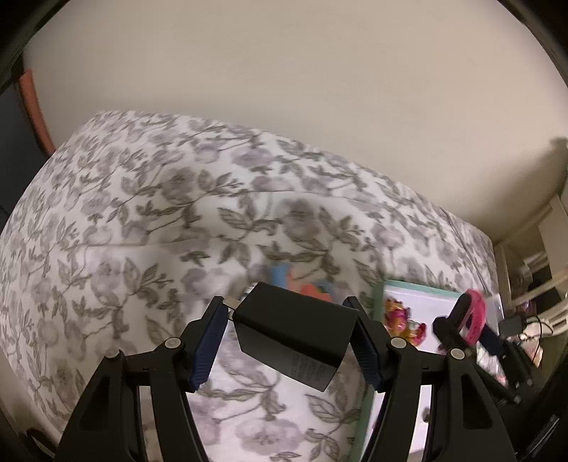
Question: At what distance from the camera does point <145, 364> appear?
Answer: Around 63 millimeters

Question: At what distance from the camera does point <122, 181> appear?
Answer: Around 307 millimeters

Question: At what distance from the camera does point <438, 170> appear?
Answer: Around 370 millimeters

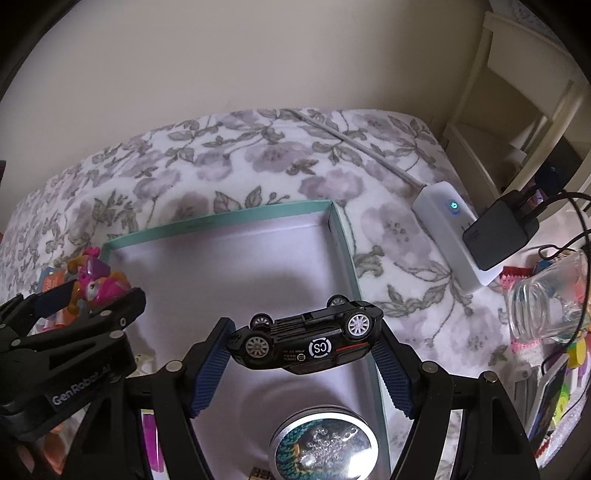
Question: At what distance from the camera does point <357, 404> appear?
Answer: Around 141 millimeters

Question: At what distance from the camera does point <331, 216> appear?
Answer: Around 191 millimeters

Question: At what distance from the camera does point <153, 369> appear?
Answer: Around 147 millimeters

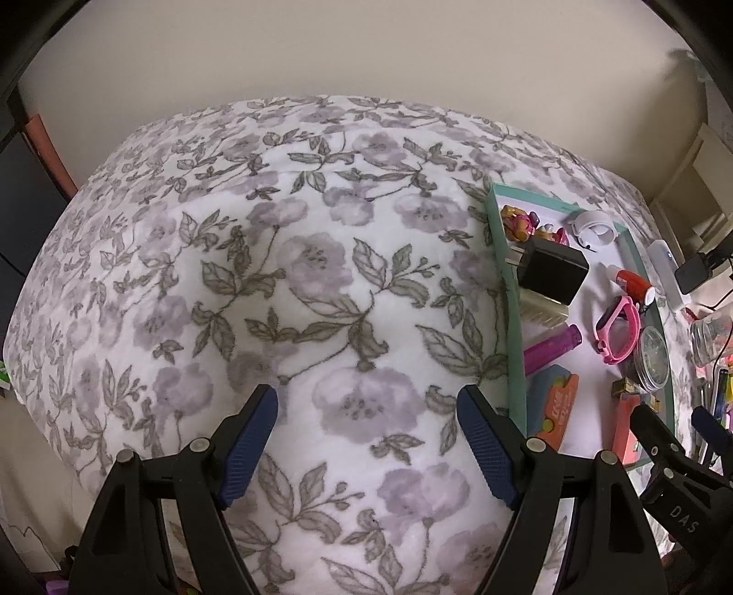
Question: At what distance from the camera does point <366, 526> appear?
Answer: Around 158 millimeters

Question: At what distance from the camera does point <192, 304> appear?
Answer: Around 228 millimeters

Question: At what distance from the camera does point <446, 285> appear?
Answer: Around 237 millimeters

